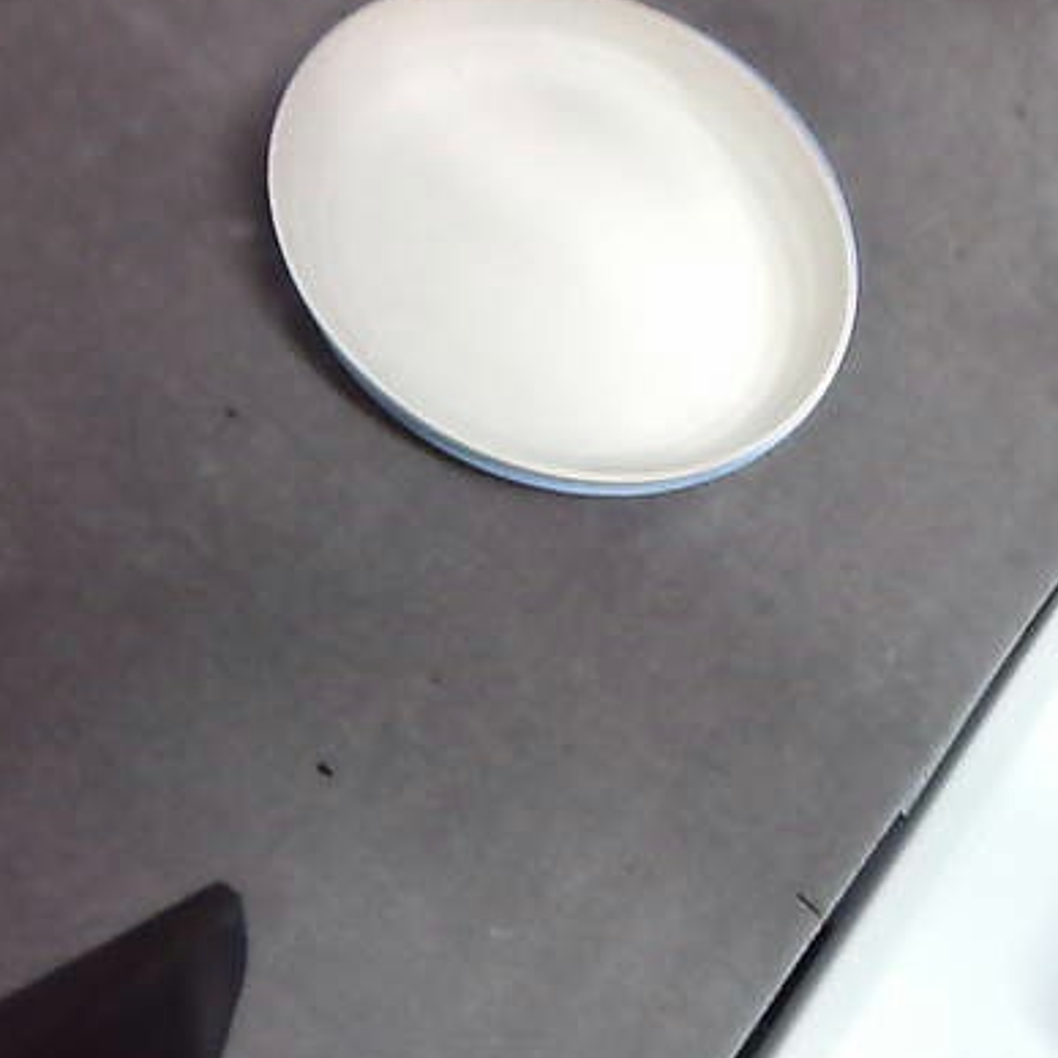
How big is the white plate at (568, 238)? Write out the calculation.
Physical size ≈ 20.9 cm
Edge pixels: (283, 96), (832, 370)
Apparent size = sqrt((832 - 283)^2 + (370 - 96)^2) = 614 px
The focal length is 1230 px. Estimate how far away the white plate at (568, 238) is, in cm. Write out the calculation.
Distance = focal length * physical size / apparent size = 1230 * 20.9 / 614 = 41.9 cm
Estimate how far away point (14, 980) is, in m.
0.342
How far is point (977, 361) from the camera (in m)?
0.490
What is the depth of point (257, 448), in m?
0.404
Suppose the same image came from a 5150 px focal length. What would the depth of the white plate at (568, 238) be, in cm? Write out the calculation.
Distance = focal length * physical size / apparent size = 5150 * 20.9 / 614 = 175.3 cm
